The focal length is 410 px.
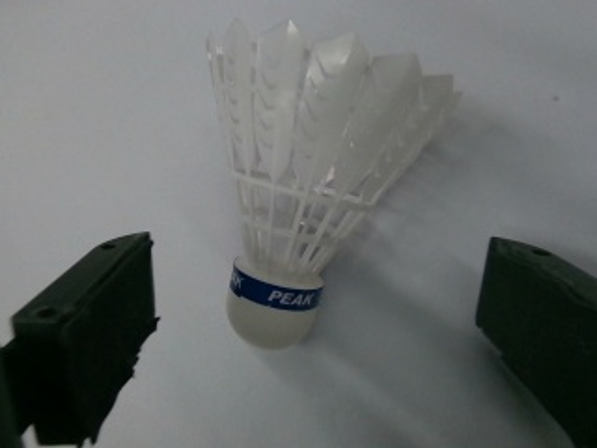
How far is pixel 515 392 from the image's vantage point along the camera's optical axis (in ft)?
0.337

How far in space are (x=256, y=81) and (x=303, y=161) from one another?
0.063 ft

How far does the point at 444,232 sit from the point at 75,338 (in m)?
0.094

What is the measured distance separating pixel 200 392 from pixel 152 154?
90mm

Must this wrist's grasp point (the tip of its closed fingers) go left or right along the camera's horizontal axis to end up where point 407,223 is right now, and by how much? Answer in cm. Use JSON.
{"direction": "right", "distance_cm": 2.9}

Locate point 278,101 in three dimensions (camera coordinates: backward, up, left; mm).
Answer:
(-83, 25, 4)

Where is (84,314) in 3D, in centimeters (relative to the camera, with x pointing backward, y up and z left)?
(-6.2, -1.4, 3.4)

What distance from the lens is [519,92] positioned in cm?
11.5

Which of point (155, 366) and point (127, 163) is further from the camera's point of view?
point (127, 163)

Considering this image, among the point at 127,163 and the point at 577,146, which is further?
the point at 127,163

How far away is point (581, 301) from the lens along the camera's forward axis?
0.066m

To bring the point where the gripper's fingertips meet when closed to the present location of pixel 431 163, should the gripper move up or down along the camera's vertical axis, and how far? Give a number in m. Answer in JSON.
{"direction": "up", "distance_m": 0.024}

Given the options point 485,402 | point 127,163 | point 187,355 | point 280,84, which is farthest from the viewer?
point 127,163

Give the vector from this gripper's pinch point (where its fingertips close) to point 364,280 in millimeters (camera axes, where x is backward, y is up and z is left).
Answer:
(-8, -10, -17)

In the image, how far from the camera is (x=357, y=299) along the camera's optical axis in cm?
12.0

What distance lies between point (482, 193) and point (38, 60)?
0.683 ft

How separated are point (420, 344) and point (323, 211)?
0.158ft

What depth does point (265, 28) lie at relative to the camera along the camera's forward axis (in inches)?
5.86

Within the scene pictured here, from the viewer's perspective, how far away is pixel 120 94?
6.63 inches

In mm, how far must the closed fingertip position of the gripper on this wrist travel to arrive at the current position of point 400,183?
34

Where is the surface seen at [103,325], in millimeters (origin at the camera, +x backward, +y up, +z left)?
(-68, -18, 34)

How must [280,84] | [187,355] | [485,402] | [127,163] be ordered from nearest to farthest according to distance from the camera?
[280,84] < [485,402] < [187,355] < [127,163]

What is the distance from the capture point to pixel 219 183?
0.143 meters

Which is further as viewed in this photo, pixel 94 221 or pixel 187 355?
pixel 94 221

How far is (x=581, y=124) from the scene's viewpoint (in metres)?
0.109

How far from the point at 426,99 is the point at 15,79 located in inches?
8.20

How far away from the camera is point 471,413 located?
105mm
